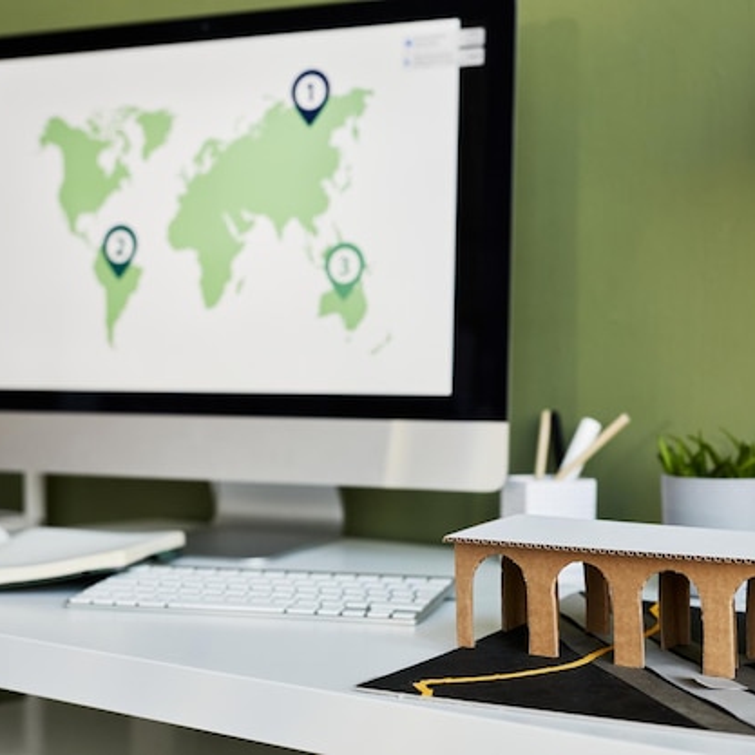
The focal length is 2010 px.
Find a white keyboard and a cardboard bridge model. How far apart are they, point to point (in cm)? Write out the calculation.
White keyboard: pixel (267, 592), depth ≈ 145.5 cm
Cardboard bridge model: pixel (717, 589), depth ≈ 118.8 cm
Difference across the image ≈ 29.3 cm
Depth difference = 145.5 − 118.8 = 26.7 cm
Straight-line distance = √(difference across the image² + depth difference²) = √(29.3² + 26.7²) = 39.6 cm
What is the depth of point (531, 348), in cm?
181.8
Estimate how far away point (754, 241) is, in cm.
167.9
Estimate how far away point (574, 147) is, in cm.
179.1
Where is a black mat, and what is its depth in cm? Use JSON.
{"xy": [661, 692], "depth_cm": 116.8}
